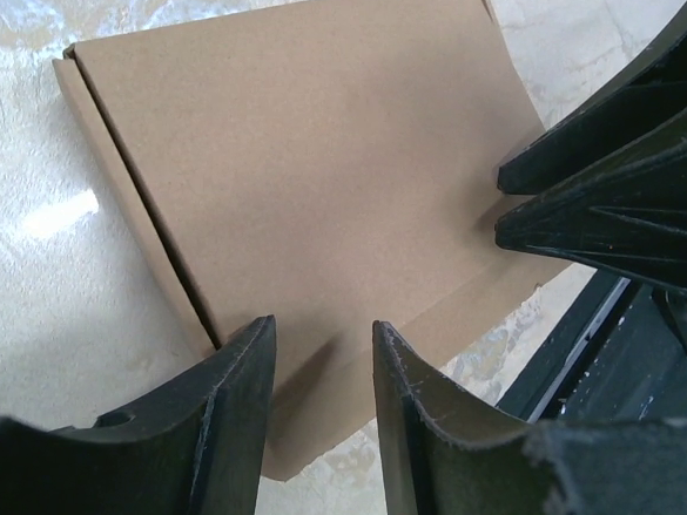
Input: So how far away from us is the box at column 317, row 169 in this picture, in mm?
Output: 171 mm.
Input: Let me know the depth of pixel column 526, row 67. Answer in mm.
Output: 297 mm.
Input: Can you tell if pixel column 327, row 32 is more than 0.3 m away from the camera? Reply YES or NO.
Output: NO.
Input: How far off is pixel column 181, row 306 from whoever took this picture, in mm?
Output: 147 mm.
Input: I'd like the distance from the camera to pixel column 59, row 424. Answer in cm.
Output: 15.4 cm.
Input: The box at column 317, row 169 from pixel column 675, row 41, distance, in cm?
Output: 13.2 cm.
